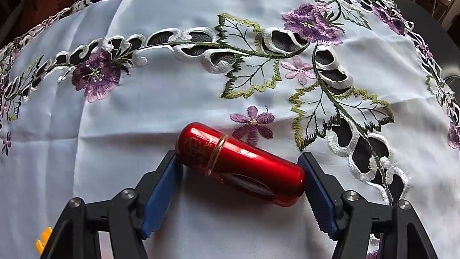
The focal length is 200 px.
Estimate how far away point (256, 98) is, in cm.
13.4
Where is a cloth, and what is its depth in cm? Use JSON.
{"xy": [281, 61], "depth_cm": 15.1}
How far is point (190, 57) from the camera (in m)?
0.150
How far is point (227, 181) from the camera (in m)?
0.098
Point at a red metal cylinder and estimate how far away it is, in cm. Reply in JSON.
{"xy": [257, 172], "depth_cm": 9.6}
